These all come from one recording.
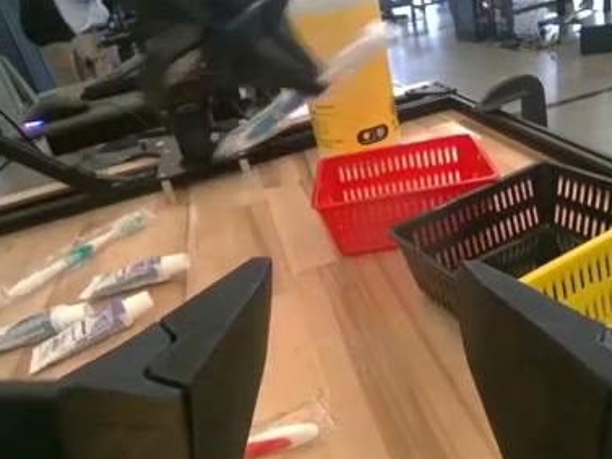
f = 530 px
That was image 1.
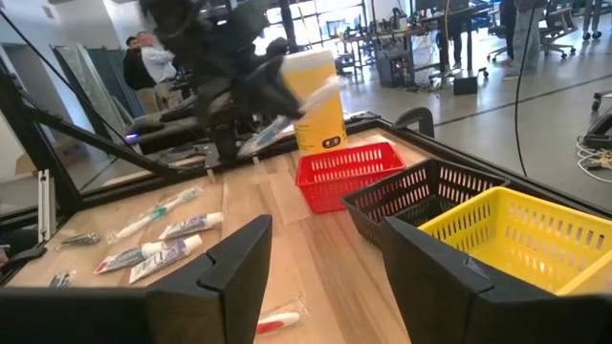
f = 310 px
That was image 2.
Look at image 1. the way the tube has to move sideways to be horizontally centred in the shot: right.
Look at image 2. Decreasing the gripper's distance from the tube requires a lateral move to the left.
